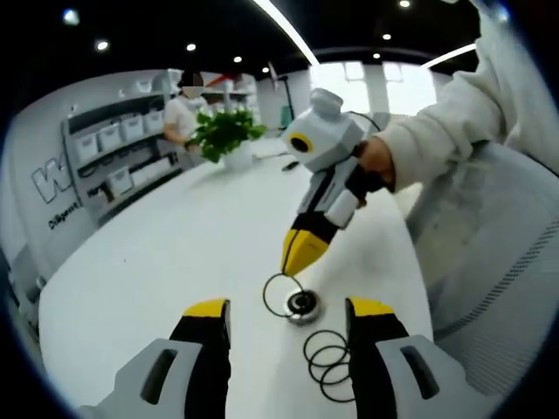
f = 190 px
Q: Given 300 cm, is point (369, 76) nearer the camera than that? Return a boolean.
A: false
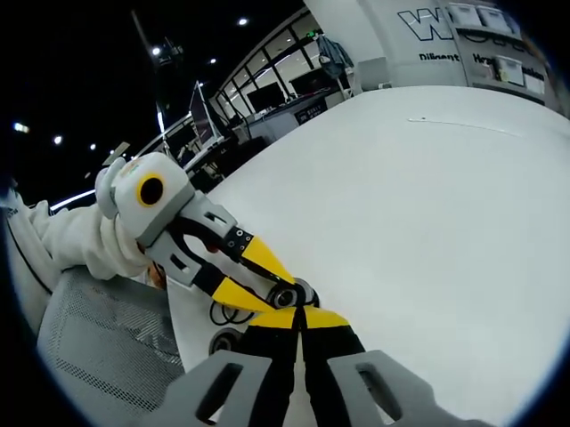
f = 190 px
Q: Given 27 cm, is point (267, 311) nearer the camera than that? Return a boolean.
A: true
